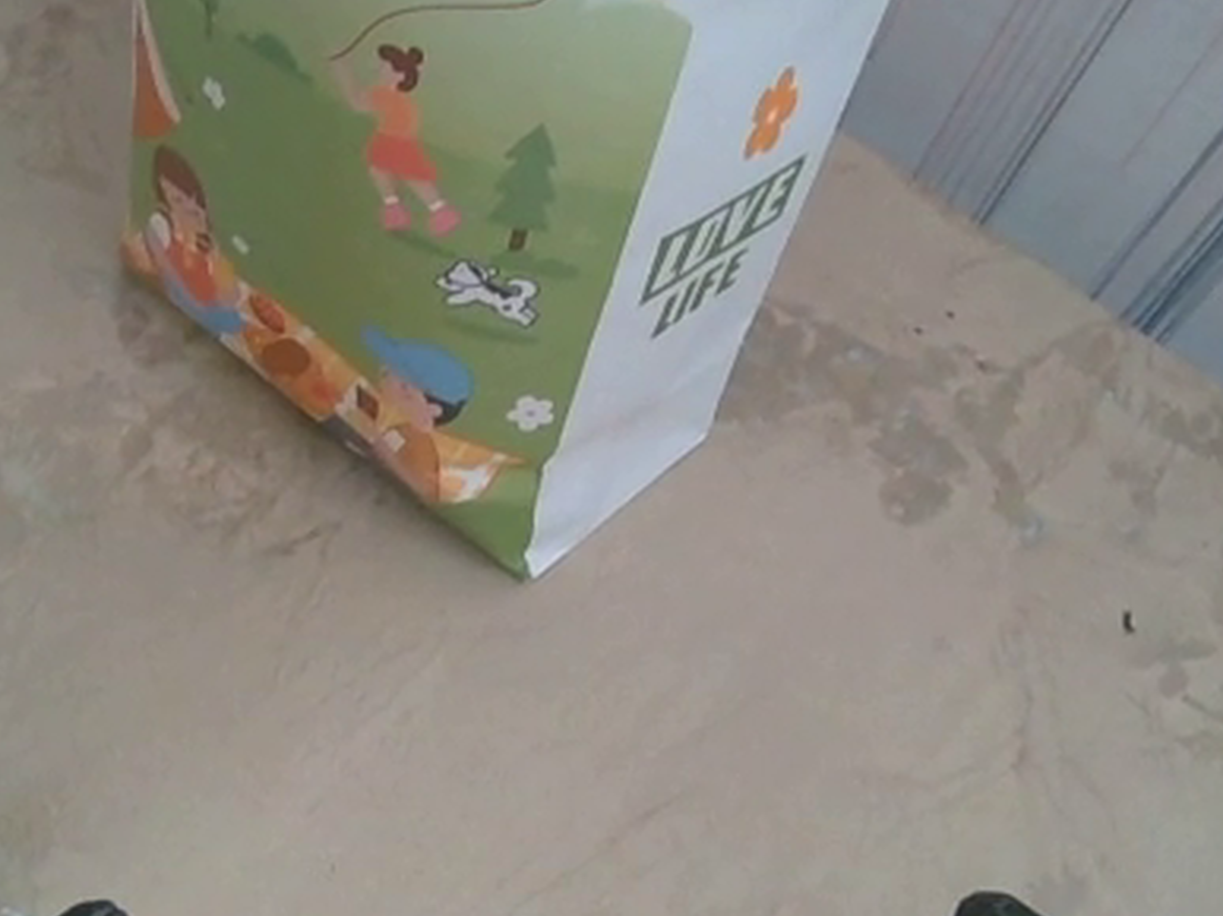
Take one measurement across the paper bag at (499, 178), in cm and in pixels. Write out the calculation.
Actual span ≈ 21.5 cm
Opposite edges: (134, 178), (813, 178)
Apparent span = 813 − 134 = 679 px
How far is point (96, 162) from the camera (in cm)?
48.7
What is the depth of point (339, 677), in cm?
37.5
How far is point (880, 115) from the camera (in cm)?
69.9
